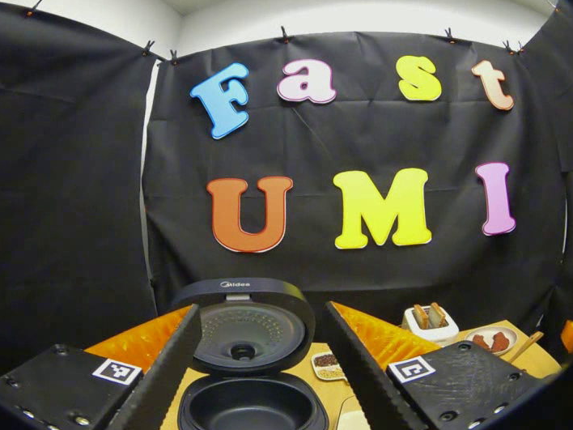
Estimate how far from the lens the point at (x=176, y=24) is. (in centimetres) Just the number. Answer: 130.6
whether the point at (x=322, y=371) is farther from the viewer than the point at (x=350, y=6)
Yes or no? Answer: No
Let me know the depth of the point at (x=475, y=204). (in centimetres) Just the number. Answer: 73.7
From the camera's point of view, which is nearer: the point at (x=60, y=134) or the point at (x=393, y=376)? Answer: point at (x=393, y=376)
